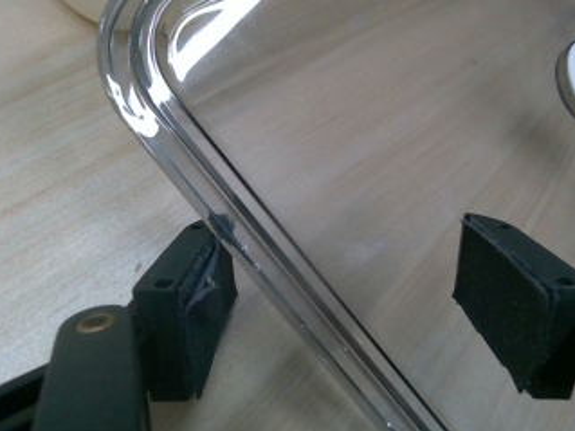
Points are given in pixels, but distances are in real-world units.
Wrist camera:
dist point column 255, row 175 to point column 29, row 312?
0.069m
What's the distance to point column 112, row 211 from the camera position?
0.109m
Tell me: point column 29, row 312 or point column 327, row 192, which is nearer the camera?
Point column 29, row 312
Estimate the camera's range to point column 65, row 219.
0.105m
